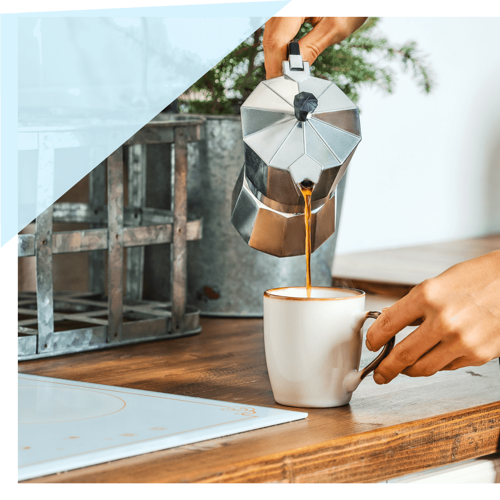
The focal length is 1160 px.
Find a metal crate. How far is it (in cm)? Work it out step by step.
Pixel: (112, 236)
Opposite edges: (53, 355), (187, 117)
Apparent size = √((187 - 53)² + (355 - 117)²) = 273 px
Real size ≈ 30.4 cm
Distance from the camera = focal length × real size / apparent size = 1160 × 30.4 / 273 = 129.2 cm
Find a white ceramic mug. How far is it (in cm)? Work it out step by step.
Pixel: (316, 344)
Opposite edges: (313, 287), (319, 407)
Apparent size = √((319 - 313)² + (407 - 287)²) = 120 px
Real size ≈ 10.1 cm
Distance from the camera = focal length × real size / apparent size = 1160 × 10.1 / 120 = 97.6 cm
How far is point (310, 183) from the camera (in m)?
1.047
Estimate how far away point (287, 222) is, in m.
1.131
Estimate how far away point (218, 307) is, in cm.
142.1
